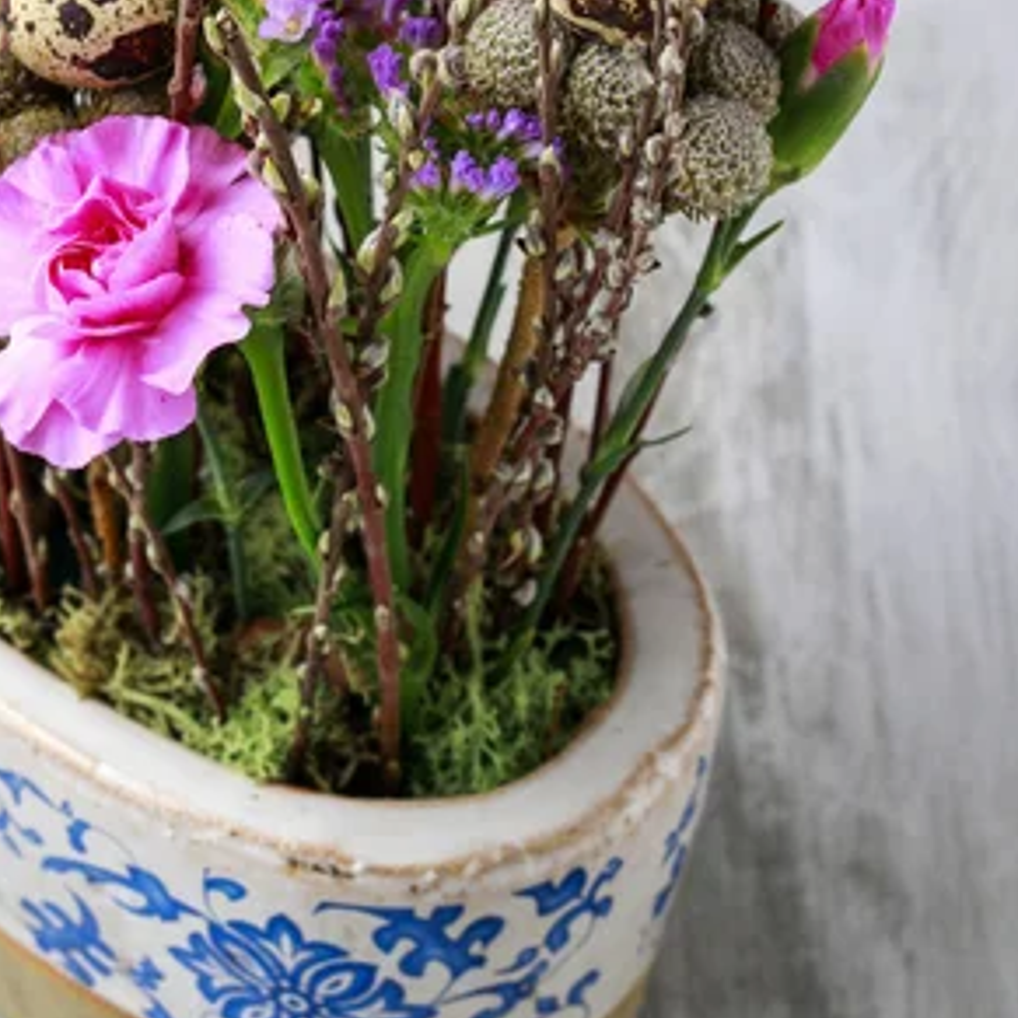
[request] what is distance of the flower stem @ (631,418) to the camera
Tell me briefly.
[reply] The flower stem @ (631,418) sits about 0.633 m away.
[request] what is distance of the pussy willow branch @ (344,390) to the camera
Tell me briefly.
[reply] The pussy willow branch @ (344,390) sits about 0.568 m away.
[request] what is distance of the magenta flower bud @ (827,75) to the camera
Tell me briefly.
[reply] The magenta flower bud @ (827,75) sits about 0.578 m away.
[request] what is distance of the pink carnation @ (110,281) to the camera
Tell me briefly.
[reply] The pink carnation @ (110,281) sits about 0.547 m away.
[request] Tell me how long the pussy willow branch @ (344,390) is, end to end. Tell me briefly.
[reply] 0.120 m.
